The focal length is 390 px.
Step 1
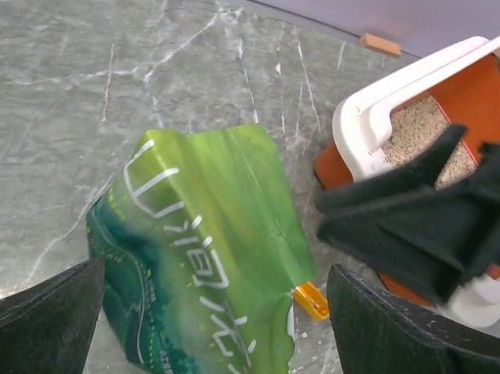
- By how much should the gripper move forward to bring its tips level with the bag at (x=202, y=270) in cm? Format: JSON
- {"estimate_cm": 4.3}
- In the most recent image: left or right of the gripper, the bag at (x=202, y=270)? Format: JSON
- {"estimate": "left"}
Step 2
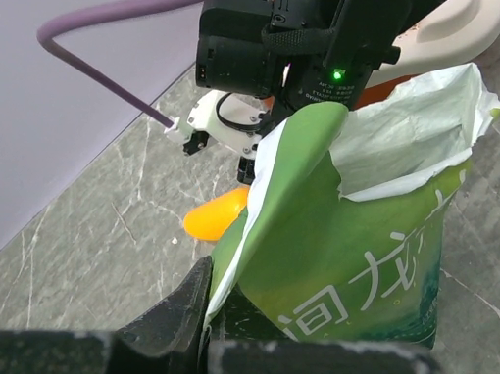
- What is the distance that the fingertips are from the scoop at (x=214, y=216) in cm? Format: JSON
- {"estimate_cm": 31.5}
